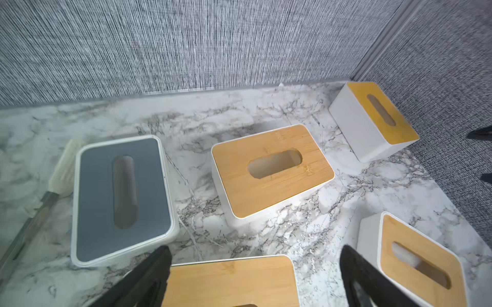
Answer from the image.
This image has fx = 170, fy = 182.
Q1. which way would the lid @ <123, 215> have to go, left or right, to be in the middle of the frame horizontally?
A1. right

Q2. which way sideways does the bamboo-lidded tissue box @ <284, 177> need to go in the picture to line up with the gripper?
A2. left

Q3. Moving 210 mm along the pointing direction, do the gripper's fingertips undershoot the lid? Reply YES or NO.
A3. NO.

